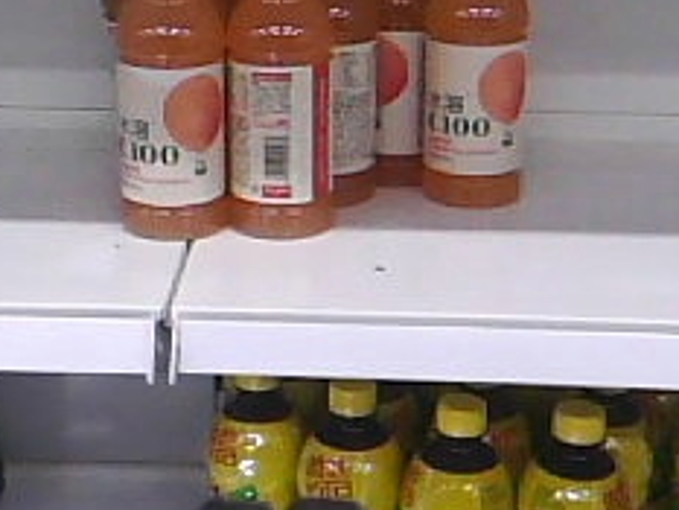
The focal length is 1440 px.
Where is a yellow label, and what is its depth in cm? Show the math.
Location: (330, 473)
Edge pixels: (298, 493), (397, 493)
Size in the image = 397 - 298 = 99 px
Actual size ≈ 6.2 cm
Distance = focal length · actual size / size in the image = 1440 · 6.2 / 99 = 90.2 cm
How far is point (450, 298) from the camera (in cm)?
77.2
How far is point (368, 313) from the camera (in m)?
0.753
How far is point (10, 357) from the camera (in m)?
0.754
